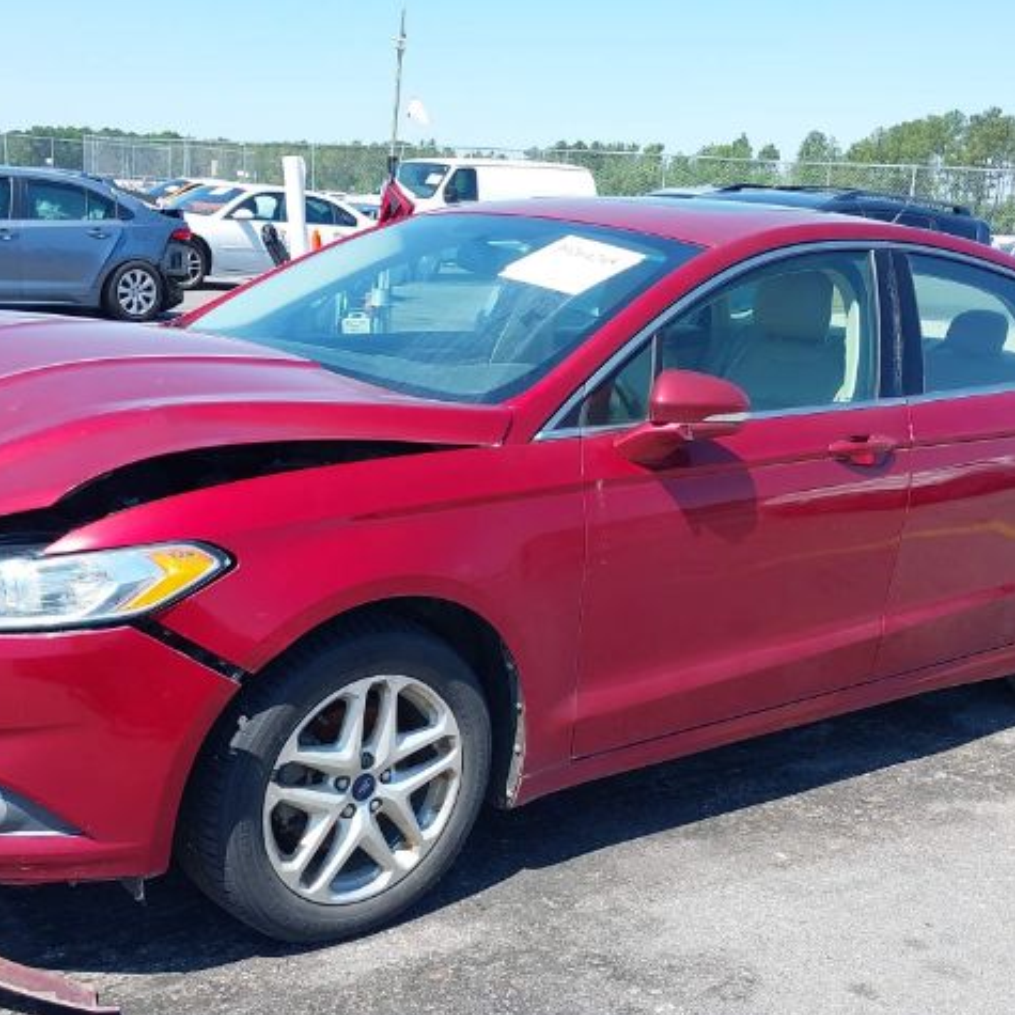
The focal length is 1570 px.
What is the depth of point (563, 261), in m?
4.29
